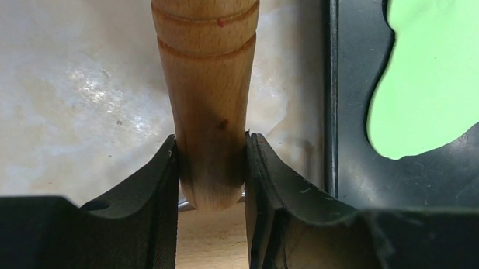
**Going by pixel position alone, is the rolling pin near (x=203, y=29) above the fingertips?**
Yes.

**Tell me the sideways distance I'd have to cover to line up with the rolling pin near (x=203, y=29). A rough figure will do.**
4 mm left.

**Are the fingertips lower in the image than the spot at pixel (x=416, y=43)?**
Yes.

